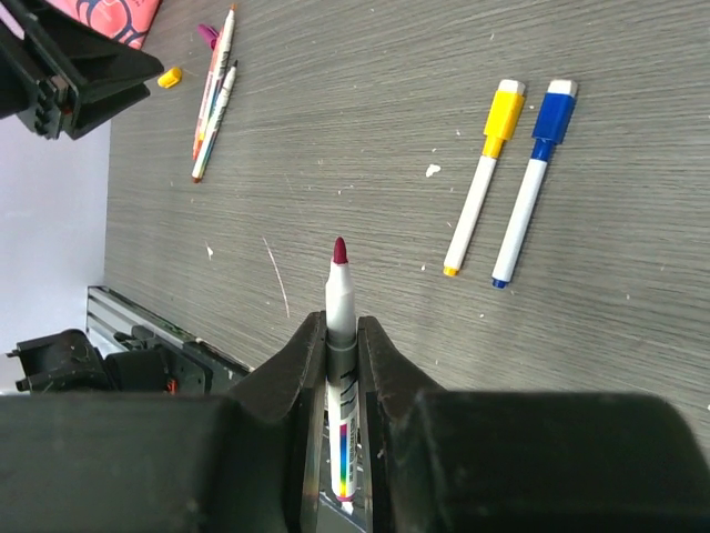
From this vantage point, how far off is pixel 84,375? Pixel 84,375 sits about 42 centimeters away.
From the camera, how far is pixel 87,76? About 32 centimeters from the camera.
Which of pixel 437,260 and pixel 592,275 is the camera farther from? Farther: pixel 437,260
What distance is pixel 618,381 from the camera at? About 21 centimeters from the camera.
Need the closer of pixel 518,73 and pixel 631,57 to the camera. Should be pixel 631,57.
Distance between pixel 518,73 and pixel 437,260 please Around 12 centimeters, point to point.
